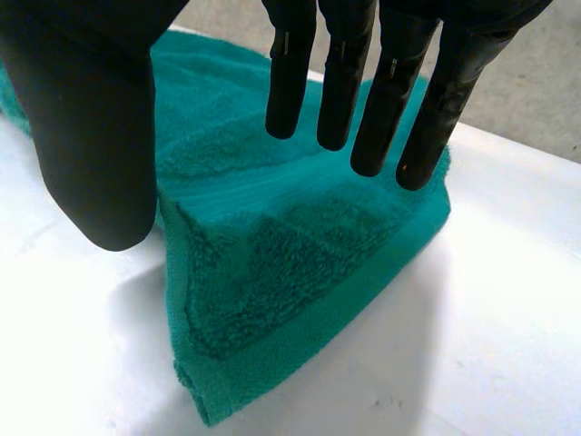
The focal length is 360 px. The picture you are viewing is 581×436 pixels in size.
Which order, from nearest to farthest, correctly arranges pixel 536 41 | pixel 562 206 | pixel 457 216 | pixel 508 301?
pixel 508 301 → pixel 457 216 → pixel 562 206 → pixel 536 41

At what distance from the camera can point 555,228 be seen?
0.261 metres

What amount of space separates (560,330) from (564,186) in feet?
0.894

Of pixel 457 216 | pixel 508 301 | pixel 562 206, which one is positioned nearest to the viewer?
pixel 508 301

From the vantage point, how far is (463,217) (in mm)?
239

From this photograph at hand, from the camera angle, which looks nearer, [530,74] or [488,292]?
[488,292]

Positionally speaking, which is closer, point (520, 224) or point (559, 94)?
point (520, 224)

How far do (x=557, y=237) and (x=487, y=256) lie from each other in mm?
87

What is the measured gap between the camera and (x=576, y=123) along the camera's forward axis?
49.3 cm

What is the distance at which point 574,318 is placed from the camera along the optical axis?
173mm

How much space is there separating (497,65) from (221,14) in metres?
0.530

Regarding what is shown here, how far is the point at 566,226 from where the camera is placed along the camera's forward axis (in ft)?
0.880

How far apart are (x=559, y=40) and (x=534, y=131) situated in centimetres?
12.0

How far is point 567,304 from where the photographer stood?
18.1 cm

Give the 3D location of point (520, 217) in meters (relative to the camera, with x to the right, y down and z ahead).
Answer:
(0.173, 0.002, 0.263)

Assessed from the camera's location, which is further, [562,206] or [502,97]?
[502,97]

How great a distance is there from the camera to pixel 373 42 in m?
0.595

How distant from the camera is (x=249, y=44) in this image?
0.720m

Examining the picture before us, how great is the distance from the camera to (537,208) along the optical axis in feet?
0.950

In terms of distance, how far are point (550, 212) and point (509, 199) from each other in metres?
0.034

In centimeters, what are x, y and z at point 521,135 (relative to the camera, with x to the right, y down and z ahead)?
(35.1, -11.9, 53.1)

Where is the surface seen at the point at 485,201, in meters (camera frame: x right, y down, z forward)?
(0.153, -0.011, 0.275)

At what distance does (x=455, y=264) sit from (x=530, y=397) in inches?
2.75
